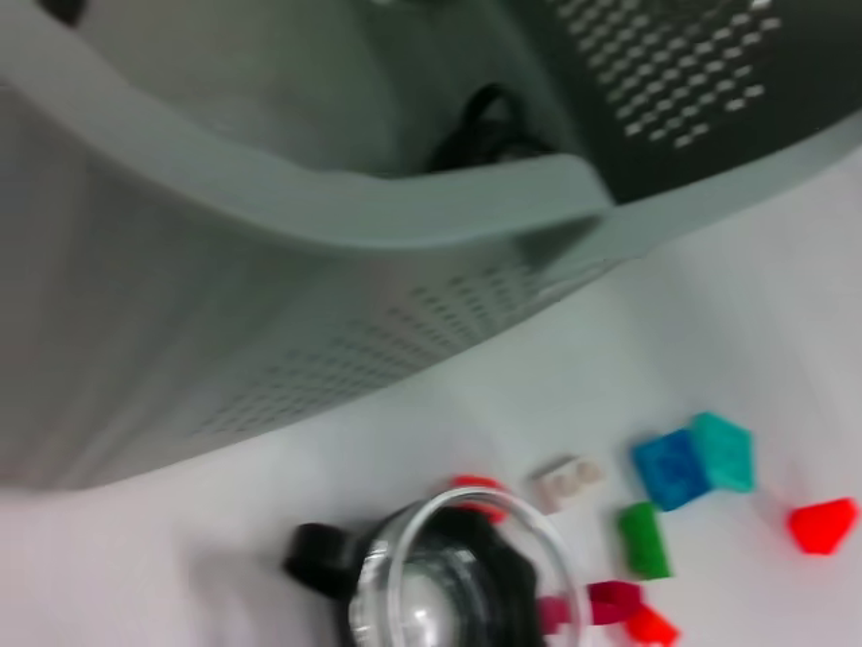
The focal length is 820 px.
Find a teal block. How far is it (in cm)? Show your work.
Pixel: (725, 445)
Edge pixels: (719, 416), (728, 490)
Size in pixels = √((728 − 719)² + (490 − 416)²) = 75 px
Actual size ≈ 3.5 cm
Distance = focal length × actual size / size in pixels = 820 × 3.5 / 75 = 38.3 cm
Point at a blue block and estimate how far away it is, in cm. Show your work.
Pixel: (668, 464)
Edge pixels: (659, 438), (683, 504)
Size in pixels = √((683 − 659)² + (504 − 438)²) = 70 px
Actual size ≈ 3.1 cm
Distance = focal length × actual size / size in pixels = 820 × 3.1 / 70 = 36.3 cm
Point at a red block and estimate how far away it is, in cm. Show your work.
Pixel: (818, 526)
Edge pixels: (820, 505), (830, 553)
Size in pixels = √((830 − 820)² + (553 − 505)²) = 49 px
Actual size ≈ 2.4 cm
Distance = focal length × actual size / size in pixels = 820 × 2.4 / 49 = 40.2 cm
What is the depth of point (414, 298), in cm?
15.7
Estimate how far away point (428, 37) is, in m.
0.409
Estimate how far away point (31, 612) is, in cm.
22.7
